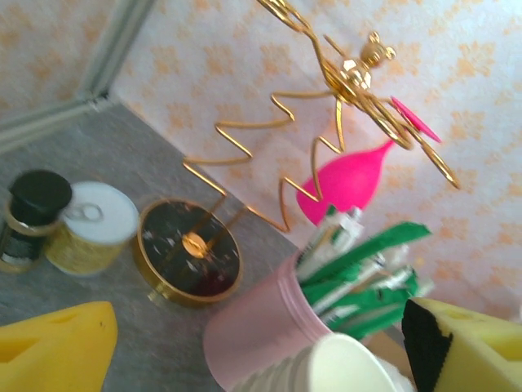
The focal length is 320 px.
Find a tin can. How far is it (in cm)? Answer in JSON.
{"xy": [100, 220], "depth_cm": 31.0}
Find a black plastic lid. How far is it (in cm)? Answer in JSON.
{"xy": [41, 192], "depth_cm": 24.0}
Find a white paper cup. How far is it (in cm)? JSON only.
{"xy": [338, 363], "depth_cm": 20.0}
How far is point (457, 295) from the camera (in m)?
0.633
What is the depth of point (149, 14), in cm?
51.0
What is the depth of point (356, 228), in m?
0.306
